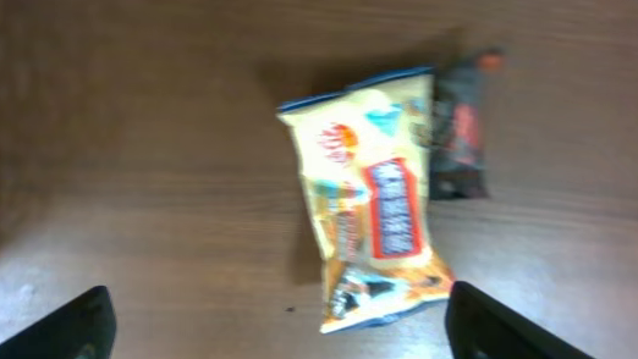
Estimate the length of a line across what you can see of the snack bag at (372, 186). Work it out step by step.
Physical size: about 20.7 cm
Endpoints: (353, 86), (398, 316)
Size in the image = sqrt((398 - 353)^2 + (316 - 86)^2) = 234 px
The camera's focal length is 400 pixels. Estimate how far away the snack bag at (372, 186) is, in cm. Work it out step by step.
Depth = focal length * physical size / size in the image = 400 * 20.7 / 234 = 35.4 cm
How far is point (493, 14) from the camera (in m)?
0.352
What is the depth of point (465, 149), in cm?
34.2
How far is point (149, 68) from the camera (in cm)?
34.1
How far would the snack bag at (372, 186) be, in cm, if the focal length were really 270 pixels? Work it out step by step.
Depth = focal length * physical size / size in the image = 270 * 20.7 / 234 = 23.9 cm
